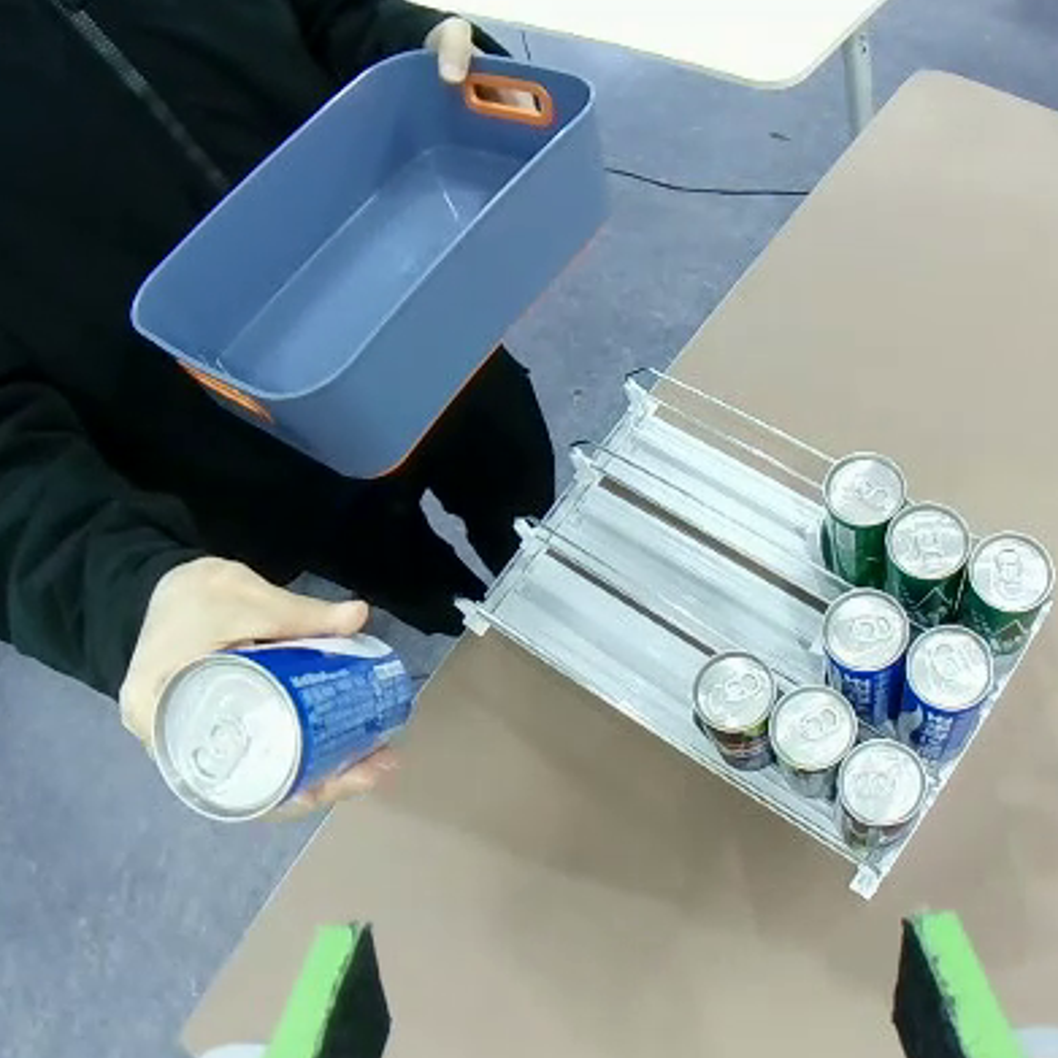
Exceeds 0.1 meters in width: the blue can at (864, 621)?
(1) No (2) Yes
1
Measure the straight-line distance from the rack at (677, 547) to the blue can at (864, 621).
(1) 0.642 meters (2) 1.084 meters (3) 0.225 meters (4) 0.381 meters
3
